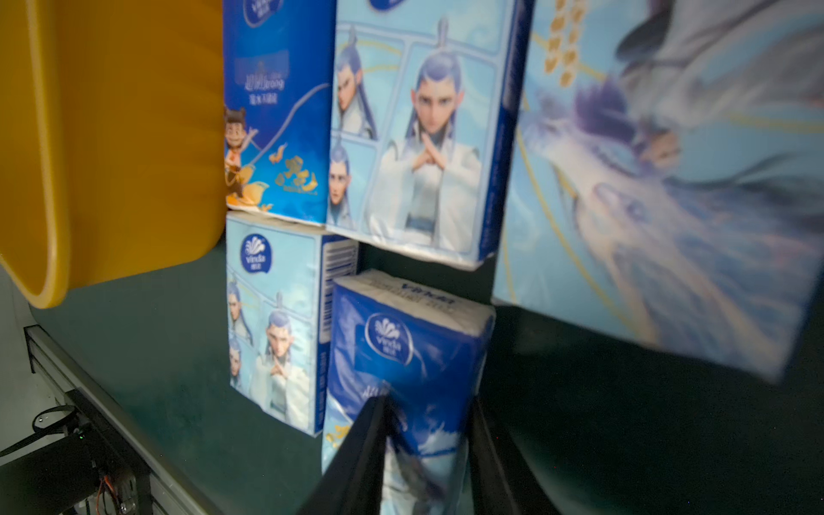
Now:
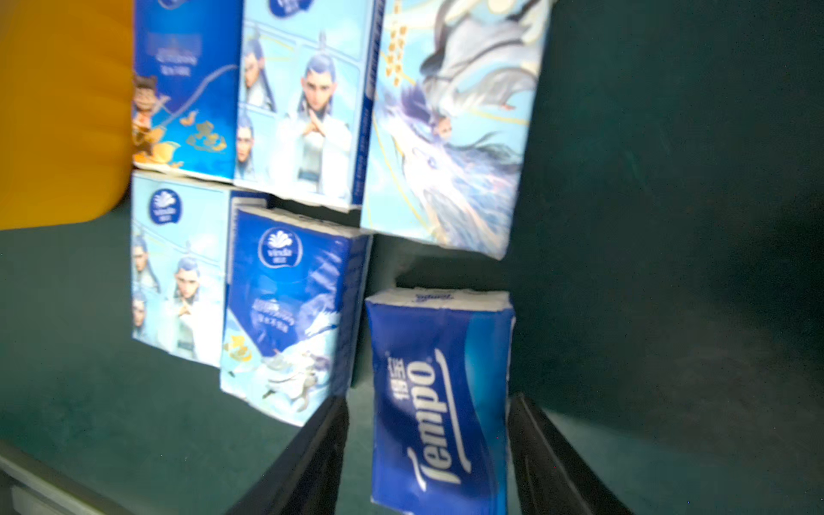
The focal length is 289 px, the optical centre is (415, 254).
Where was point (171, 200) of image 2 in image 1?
[262, 246]
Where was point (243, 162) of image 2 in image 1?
[337, 205]
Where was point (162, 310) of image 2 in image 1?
[255, 364]
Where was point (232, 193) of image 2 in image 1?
[323, 239]
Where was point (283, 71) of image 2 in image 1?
[386, 83]
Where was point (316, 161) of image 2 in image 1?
[431, 203]
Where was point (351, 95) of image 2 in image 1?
[482, 106]
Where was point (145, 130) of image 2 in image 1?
[236, 169]
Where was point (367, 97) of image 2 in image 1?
[504, 107]
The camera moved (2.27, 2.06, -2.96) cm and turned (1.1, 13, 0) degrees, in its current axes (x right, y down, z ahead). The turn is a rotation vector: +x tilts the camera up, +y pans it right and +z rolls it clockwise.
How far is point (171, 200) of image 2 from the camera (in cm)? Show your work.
Same point in image 1: (262, 246)
Lens distortion: small
Without the rotation = (262, 246) rotated by (-1.1, -13, 0) degrees = (165, 251)
Parallax in y = 251 - 200 = 51 px
Pixels from centre = 251 - 254 = -3 px
Depth = (focal length · move down - pixels from centre · move ahead) / parallax = (289 · 2.06 - (-3) · (-2.96)) / 51 = (595.34 - 8.88) / 51 = 586.46 / 51 = 11.5 cm
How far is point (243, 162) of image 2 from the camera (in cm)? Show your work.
Same point in image 1: (337, 205)
Lens distortion: small
Without the rotation = (337, 205) rotated by (-1.1, -13, 0) degrees = (261, 206)
Parallax in y = 206 - 162 = 44 px
Pixels from centre = 206 - 254 = -48 px
Depth = (focal length · move down - pixels from centre · move ahead) / parallax = (289 · 2.06 - (-48) · (-2.96)) / 44 = (595.34 - 142.08) / 44 = 453.26 / 44 = 10.3 cm
